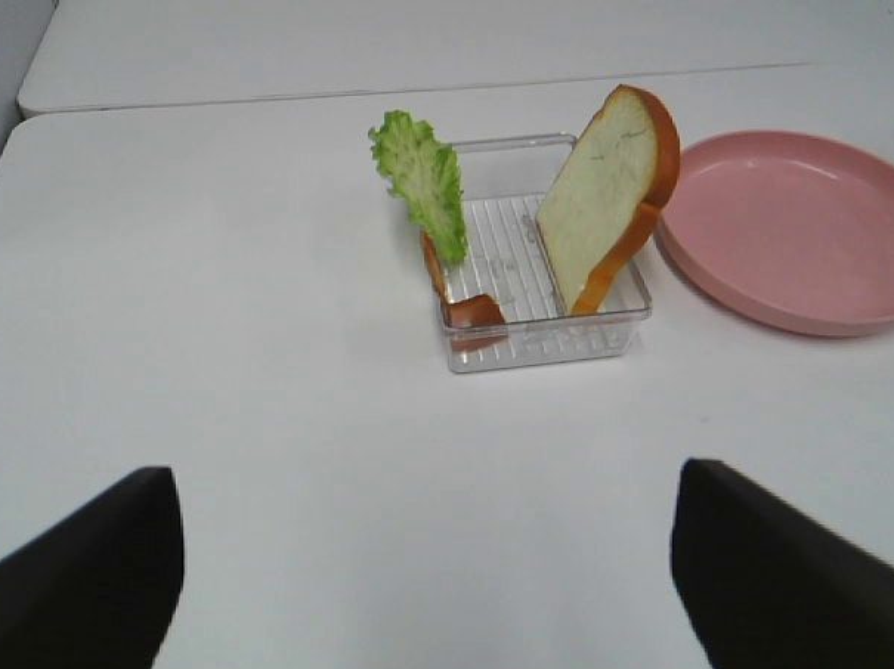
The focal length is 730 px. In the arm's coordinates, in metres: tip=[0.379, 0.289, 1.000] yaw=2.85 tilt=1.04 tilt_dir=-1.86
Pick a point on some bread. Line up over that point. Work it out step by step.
Bread: at (611, 191)
Spot straight below the gripper: below the picture
Offset right in the picture ~ 0.124 m
Offset up in the picture ~ 0.311 m
Picture right, in the arm's axes = (cos(yaw), sin(yaw)) = (cos(2.85), sin(2.85)) = (-0.958, 0.287)
Picture up, in the arm's axes = (-sin(yaw), cos(yaw)) = (-0.287, -0.958)
Move = offset right * picture right + offset up * picture up = 0.124 * (-0.958, 0.287) + 0.311 * (-0.287, -0.958) = (-0.208, -0.262) m
New position = tip + move = (0.379, 0.289) + (-0.208, -0.262) = (0.171, 0.027) m
Distance to move = sqrt((-0.208)**2 + (-0.262)**2) = 0.335 m
Already lined up (within 0.02 m)? 0.335 >= 0.02, so no
